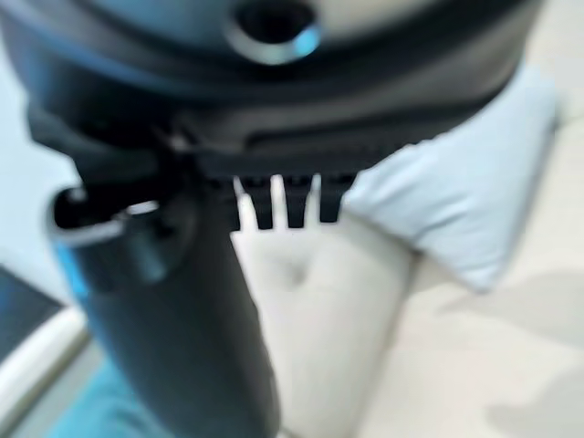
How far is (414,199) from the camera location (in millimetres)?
338

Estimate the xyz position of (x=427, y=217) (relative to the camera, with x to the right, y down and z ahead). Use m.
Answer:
(0.170, -0.015, 0.342)

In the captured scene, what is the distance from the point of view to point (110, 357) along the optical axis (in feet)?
0.244

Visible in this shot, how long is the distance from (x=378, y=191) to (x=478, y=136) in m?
0.123

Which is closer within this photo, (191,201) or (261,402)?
(191,201)

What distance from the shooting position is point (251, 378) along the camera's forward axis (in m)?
0.088

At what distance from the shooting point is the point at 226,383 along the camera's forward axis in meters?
0.082

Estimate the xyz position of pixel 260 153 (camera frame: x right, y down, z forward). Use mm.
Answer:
(-7, -17, 62)

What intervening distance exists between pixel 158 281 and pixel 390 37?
0.213ft

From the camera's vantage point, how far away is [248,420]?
95 millimetres

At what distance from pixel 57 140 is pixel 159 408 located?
0.077m

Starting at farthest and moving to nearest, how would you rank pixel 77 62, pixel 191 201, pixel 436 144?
pixel 436 144 > pixel 191 201 > pixel 77 62

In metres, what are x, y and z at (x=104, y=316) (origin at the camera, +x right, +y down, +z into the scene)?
(-0.044, 0.020, 0.065)

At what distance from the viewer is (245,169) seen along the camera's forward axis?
6.7cm

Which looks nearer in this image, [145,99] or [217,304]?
[145,99]

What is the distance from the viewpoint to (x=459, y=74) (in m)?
0.050

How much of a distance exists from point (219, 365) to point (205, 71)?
0.073m

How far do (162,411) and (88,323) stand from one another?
0.037 m

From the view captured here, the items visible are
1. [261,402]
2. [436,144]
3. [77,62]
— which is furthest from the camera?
[436,144]

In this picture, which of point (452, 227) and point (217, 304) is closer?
point (217, 304)

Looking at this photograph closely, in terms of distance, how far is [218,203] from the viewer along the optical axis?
0.073m

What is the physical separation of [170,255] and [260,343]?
4.8cm

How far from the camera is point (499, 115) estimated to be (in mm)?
320
